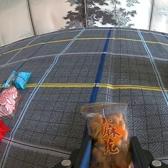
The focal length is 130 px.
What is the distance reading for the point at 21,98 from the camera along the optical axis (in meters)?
0.198

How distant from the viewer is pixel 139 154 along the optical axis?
0.240 ft

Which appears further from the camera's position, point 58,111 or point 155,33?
point 155,33

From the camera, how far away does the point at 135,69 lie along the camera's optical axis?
21.0 cm

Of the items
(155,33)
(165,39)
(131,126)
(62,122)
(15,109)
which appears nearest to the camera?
(131,126)

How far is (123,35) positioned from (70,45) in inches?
6.68

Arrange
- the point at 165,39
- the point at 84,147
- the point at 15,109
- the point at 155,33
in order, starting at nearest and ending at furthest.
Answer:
the point at 84,147
the point at 15,109
the point at 165,39
the point at 155,33

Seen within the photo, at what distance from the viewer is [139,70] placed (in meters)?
0.206

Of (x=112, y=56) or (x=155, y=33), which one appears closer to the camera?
(x=112, y=56)

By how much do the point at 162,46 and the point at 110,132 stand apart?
316 mm

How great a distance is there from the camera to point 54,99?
181mm

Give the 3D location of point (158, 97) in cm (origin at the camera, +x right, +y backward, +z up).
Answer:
(10.4, -15.2, -1.6)

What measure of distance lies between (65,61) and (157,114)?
0.677 feet

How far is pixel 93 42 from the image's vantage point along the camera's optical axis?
331mm

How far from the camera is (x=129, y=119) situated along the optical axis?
0.132 meters

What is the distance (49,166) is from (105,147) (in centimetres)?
6.6

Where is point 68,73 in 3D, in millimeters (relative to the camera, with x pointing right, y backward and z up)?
(-28, -228, 20)

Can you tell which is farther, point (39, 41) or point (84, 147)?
point (39, 41)

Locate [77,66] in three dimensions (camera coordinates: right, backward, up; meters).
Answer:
(-0.013, -0.241, 0.034)

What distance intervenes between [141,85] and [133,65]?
0.203ft

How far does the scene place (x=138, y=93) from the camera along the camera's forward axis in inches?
6.44

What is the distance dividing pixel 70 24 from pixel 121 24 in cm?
38.9

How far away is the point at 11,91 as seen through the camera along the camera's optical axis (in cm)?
18.1
